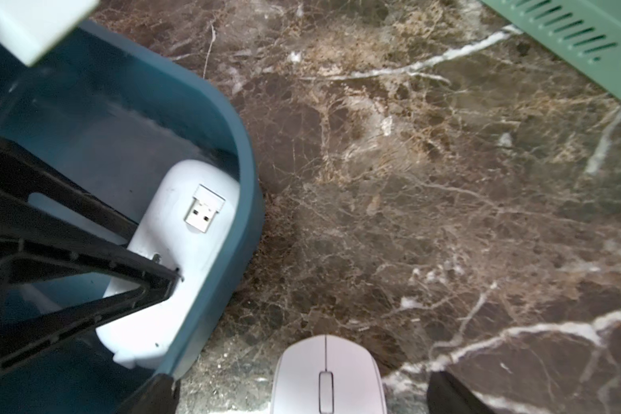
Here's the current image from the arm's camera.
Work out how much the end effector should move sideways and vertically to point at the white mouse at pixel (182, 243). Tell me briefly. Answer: Roughly 0.064 metres to the left and 0.018 metres up.
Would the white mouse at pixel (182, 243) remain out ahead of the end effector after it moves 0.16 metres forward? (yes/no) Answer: no
